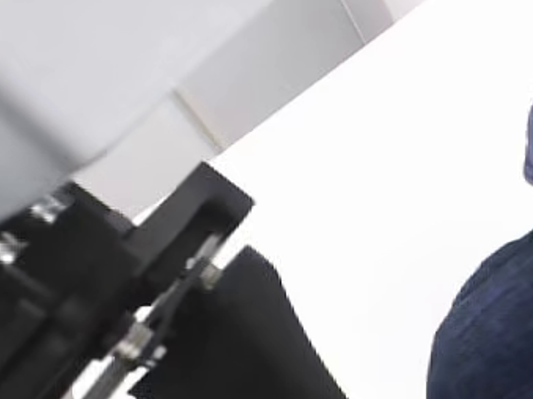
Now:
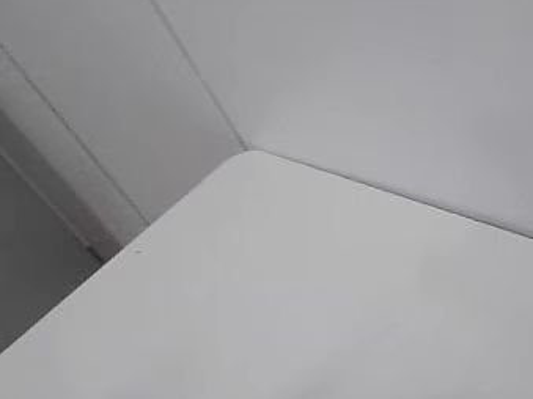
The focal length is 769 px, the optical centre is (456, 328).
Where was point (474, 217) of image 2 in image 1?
out of view
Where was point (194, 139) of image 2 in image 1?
out of view
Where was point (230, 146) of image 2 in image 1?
out of view
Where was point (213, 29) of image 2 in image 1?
out of view
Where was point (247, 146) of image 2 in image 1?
out of view
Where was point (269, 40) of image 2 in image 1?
out of view
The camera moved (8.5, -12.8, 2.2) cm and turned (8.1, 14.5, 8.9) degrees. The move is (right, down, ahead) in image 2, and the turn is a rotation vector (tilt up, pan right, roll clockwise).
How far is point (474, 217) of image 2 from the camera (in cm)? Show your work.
Same point in image 1: out of view, so can't triangulate
Estimated depth ≈ 56.8 cm
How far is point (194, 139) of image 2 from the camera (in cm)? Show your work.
Same point in image 1: out of view, so can't triangulate
Estimated depth ≈ 77.9 cm
